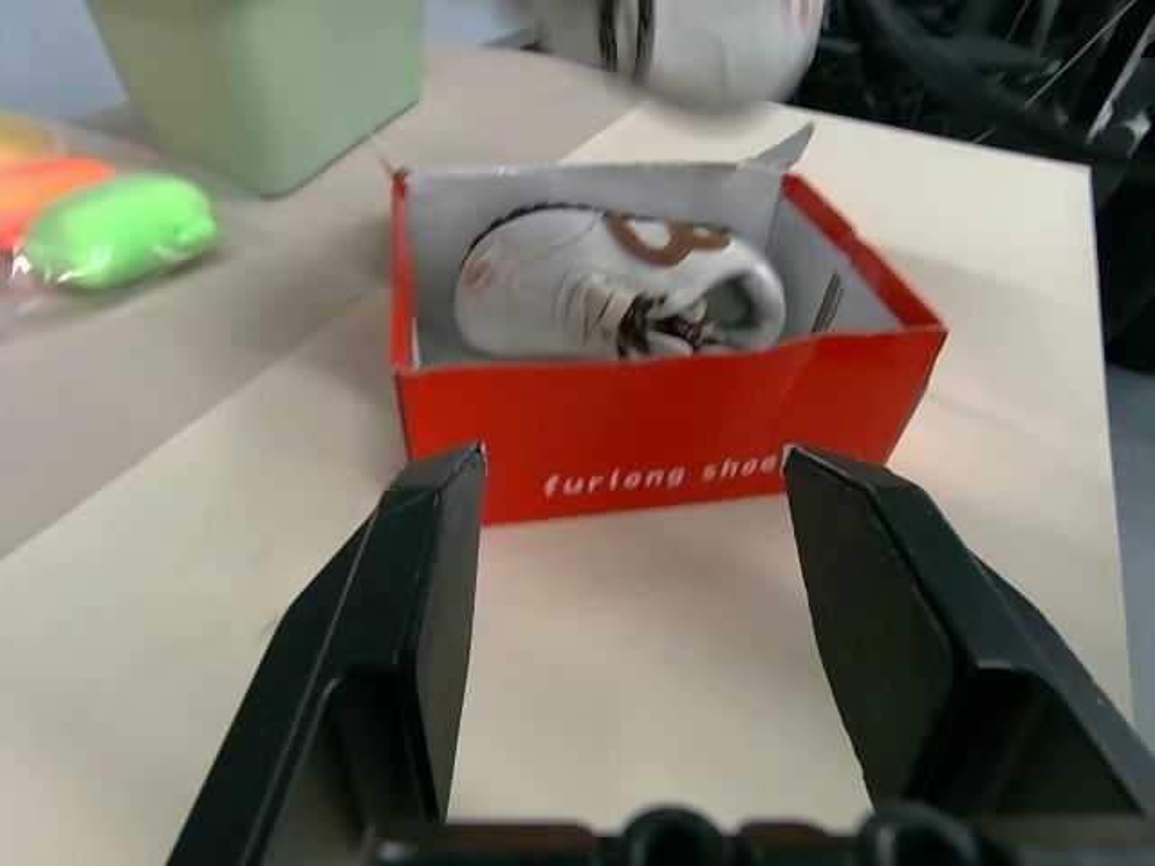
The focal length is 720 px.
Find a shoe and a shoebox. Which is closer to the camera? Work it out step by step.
Shoe: at (563, 280), depth ≈ 31.1 cm
Shoebox: at (692, 446), depth ≈ 25.7 cm
Depths: 25.7 < 31.1
Closer to the camera: shoebox
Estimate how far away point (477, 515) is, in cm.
9.8
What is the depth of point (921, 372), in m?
0.25
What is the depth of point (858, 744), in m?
0.08
